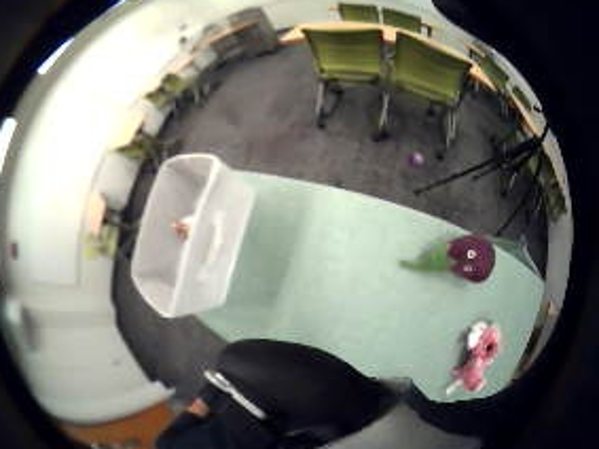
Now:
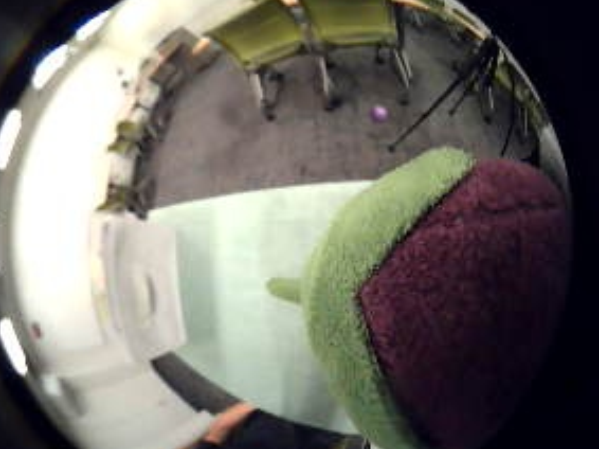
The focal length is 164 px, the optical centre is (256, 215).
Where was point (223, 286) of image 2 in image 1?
[298, 256]
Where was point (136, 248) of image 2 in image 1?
[228, 199]
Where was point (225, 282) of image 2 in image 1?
[302, 252]
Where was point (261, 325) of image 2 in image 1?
[326, 293]
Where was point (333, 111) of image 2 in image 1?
[378, 142]
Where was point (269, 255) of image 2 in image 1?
[352, 238]
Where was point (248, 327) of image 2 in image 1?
[312, 294]
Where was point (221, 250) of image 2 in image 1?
[306, 225]
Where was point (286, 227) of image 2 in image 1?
[370, 222]
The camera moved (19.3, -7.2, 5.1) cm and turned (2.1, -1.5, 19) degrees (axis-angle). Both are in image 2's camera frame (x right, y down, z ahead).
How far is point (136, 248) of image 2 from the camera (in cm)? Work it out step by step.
Same point in image 1: (228, 199)
Lens distortion: too large to triangulate
Estimated depth: about 28.9 cm
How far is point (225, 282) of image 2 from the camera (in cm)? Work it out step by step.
Same point in image 1: (302, 252)
Lens distortion: small
With the camera's turn undone = (302, 252) rotated by (-2.1, 1.5, -19) degrees = (318, 241)
Shift in x = 318 - 225 = 93 px
Pixels from centre = 318 - 256 = 62 px
Depth = (focal length * move right - pixels from centre * move ahead) / shift = (164 * 19.3 - 62 * 5.1) / 93 = (3165.2 - 316.2) / 93 = 2849 / 93 = 30.6 cm
